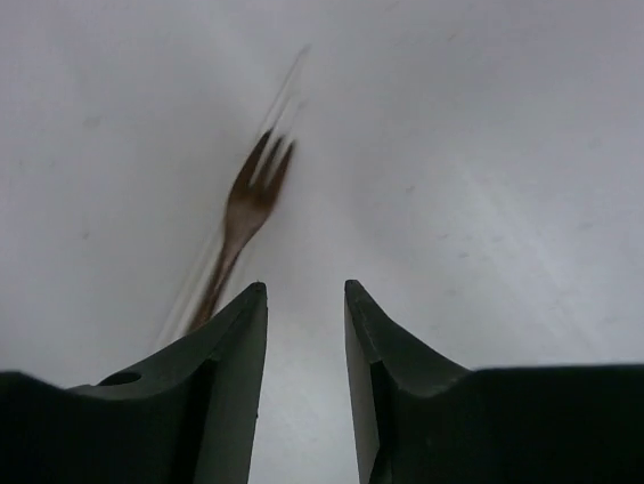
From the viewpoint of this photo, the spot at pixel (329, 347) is 24.8cm away.
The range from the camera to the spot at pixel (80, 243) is 25.7cm.
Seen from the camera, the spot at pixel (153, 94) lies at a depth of 24.4cm.
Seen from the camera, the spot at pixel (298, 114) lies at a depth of 23.7cm.
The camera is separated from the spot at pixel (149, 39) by 24.1cm.
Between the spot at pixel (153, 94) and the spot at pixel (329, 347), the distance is 16.9cm.
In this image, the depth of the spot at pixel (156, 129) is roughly 24.6cm.
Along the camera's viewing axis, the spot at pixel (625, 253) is 22.8cm out.
